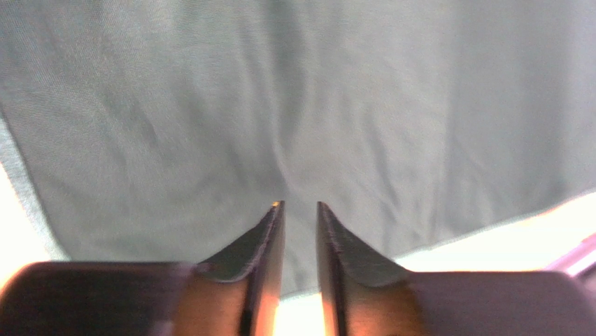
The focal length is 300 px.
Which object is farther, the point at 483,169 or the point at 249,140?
the point at 483,169

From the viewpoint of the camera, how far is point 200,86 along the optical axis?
15.0 centimetres

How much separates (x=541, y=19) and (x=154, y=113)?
260mm

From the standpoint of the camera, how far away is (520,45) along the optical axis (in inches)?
8.34

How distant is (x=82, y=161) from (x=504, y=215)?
31.5cm

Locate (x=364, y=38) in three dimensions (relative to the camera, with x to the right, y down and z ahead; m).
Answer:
(0.035, -0.075, 0.171)

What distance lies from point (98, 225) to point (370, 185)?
0.526 ft

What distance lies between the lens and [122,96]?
13.9cm

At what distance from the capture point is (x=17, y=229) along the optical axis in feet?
0.466

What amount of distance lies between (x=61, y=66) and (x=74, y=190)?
5.7 centimetres

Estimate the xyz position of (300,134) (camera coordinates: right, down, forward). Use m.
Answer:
(-0.001, -0.021, 0.176)

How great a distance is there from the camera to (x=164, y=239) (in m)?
0.168

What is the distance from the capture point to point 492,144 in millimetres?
234

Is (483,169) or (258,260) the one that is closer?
(258,260)

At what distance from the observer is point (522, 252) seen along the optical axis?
0.297 metres

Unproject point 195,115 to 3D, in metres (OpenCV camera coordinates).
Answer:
(-0.055, -0.028, 0.153)

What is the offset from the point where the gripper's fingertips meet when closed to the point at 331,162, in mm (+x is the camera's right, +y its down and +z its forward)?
(19, -23, 40)

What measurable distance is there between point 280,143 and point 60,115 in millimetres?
104

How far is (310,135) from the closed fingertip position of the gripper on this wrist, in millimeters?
49

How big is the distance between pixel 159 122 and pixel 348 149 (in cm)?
10.8

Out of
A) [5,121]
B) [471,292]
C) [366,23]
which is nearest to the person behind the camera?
[471,292]

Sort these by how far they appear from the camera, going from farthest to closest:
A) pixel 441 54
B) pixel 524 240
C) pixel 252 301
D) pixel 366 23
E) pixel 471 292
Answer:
pixel 524 240 > pixel 441 54 > pixel 366 23 > pixel 252 301 > pixel 471 292

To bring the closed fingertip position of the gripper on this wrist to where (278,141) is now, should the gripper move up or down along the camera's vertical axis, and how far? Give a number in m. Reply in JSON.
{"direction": "up", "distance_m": 0.035}

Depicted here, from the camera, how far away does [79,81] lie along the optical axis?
0.132 m

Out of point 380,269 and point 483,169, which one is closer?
point 380,269

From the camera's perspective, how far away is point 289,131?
0.568ft

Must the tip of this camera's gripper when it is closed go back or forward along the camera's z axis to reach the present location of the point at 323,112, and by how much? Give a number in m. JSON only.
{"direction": "forward", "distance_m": 0.027}
